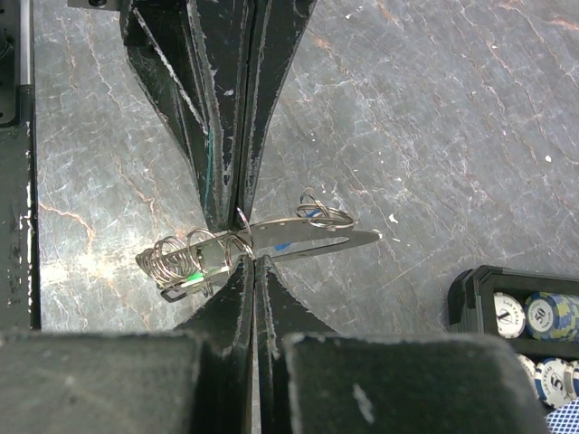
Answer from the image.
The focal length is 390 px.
Operator: What distance is there between the spot at pixel x=547, y=29 and the spot at pixel x=572, y=194?
A: 49.2 cm B: 33.8 cm C: 23.2 cm D: 71.8 cm
Robot: C
Operator: The spot at pixel x=271, y=314 further away than the spot at pixel x=547, y=29?
A: Yes B: No
Robot: B
Operator: I want the one farther from the camera, the spot at pixel x=173, y=131 or the spot at pixel x=572, y=194.
A: the spot at pixel x=173, y=131 B: the spot at pixel x=572, y=194
Robot: B
